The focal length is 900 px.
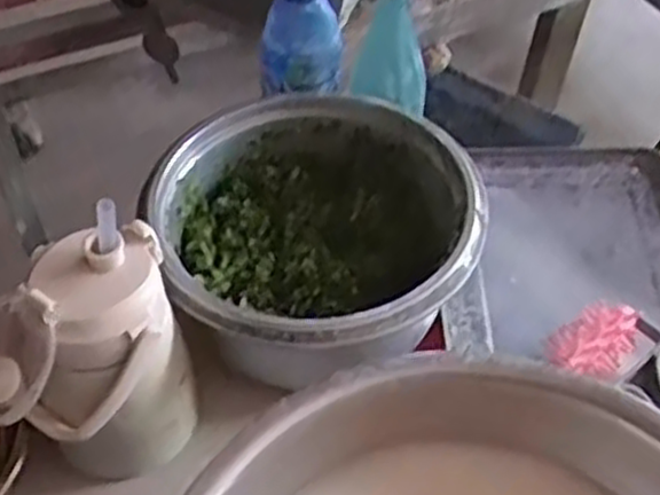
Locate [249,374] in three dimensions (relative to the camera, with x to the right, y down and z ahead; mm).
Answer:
(-63, 98, 693)

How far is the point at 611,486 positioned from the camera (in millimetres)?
593

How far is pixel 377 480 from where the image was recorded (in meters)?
0.627

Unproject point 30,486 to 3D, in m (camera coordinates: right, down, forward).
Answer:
(-0.218, 0.174, 0.649)

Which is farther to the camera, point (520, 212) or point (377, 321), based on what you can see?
point (520, 212)

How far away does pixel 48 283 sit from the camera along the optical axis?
21.65 inches

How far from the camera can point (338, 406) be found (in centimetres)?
58.6

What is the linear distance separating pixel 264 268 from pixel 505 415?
0.225 metres

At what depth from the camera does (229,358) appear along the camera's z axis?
0.689 metres

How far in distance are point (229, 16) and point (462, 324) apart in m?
0.424

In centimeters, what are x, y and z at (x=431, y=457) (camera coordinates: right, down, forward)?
(7.1, 14.7, 62.7)

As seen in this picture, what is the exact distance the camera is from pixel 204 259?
0.717 meters

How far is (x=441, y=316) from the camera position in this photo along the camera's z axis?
29.04 inches

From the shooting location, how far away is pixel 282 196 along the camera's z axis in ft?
2.562

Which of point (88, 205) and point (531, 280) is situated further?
point (88, 205)

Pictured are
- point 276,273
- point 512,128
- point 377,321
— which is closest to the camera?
point 377,321

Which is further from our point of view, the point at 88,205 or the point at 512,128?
the point at 88,205

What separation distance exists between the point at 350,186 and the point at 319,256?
0.089 meters

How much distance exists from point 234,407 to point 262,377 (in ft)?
0.104

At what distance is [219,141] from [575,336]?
0.325m

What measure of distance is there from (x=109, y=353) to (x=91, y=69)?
1778mm

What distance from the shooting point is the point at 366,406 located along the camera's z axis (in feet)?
1.940

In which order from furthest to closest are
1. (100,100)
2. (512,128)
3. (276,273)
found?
(100,100), (512,128), (276,273)
